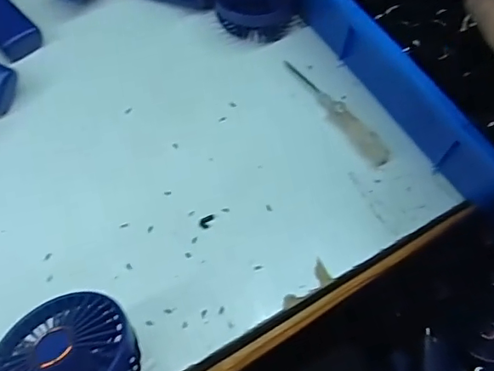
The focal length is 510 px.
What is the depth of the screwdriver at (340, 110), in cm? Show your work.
Edges: (288, 61), (381, 166)
True size across the view ≈ 13.5 cm
Size in the image = √((381 - 288)² + (166 - 61)²) = 140 px
Depth = focal length × true size / size in the image = 510 × 13.5 / 140 = 49.2 cm
